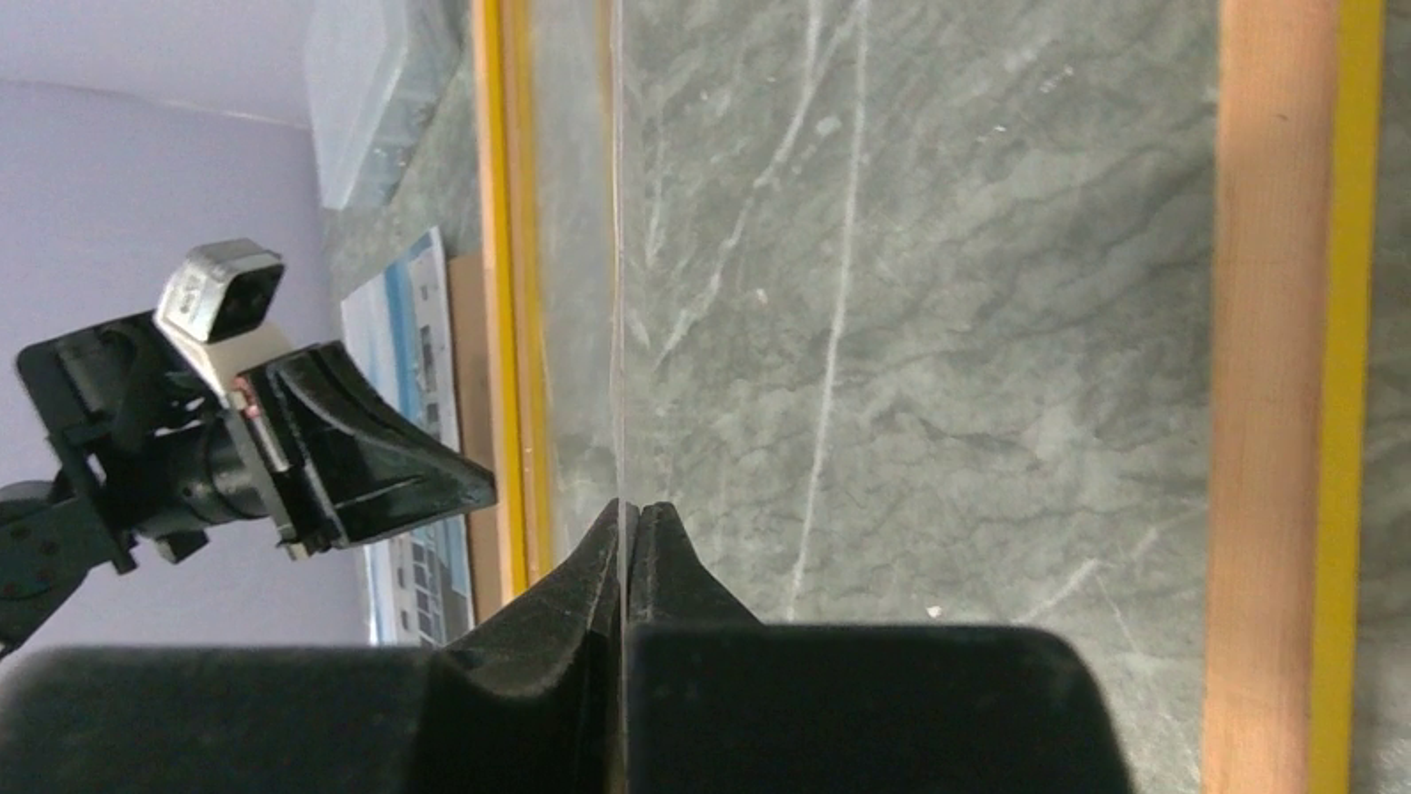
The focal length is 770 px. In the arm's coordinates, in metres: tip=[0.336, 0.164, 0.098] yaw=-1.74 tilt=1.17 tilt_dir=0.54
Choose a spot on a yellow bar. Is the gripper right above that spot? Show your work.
Yellow bar: at (1330, 630)
Spot straight below the gripper: (939, 477)
Error right in the picture: about 0.081 m
Error up in the picture: about -0.015 m
Picture right, in the arm's axes = (cos(yaw), sin(yaw)) = (cos(-1.74), sin(-1.74)) = (-0.168, -0.986)
Picture up, in the arm's axes = (-sin(yaw), cos(yaw)) = (0.986, -0.168)
Move = error right * picture right + error up * picture up = 0.081 * (-0.168, -0.986) + (-0.015) * (0.986, -0.168) = (-0.028, -0.077) m
Target = tip + move = (0.336, 0.164) + (-0.028, -0.077) = (0.308, 0.087) m
Distance to move = sqrt((-0.028)^2 + (-0.077)^2) = 0.082 m
Lined up (within 0.02 m)? 0.082 >= 0.02, so no
